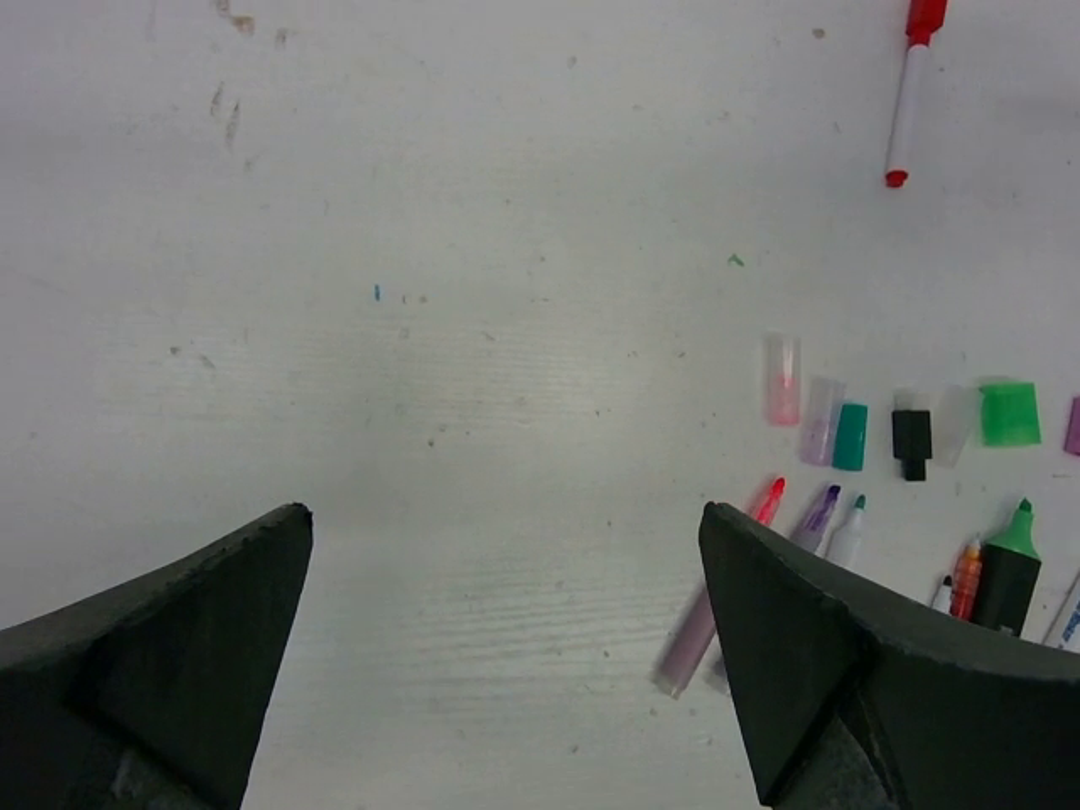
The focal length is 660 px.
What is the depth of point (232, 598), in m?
0.108
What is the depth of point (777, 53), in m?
0.311
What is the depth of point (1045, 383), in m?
0.335
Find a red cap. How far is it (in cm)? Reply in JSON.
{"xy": [923, 29], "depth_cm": 32.2}
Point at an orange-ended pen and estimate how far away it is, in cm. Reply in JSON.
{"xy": [692, 640], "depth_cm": 28.3}
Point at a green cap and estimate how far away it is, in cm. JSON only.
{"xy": [1009, 409], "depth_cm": 31.8}
